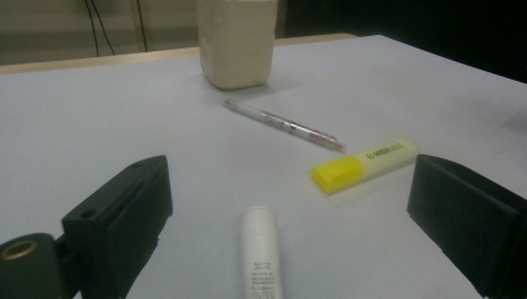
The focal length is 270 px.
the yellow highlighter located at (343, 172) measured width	2.3 centimeters
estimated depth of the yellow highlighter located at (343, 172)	22.4 centimeters
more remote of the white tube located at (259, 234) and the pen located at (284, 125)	the pen
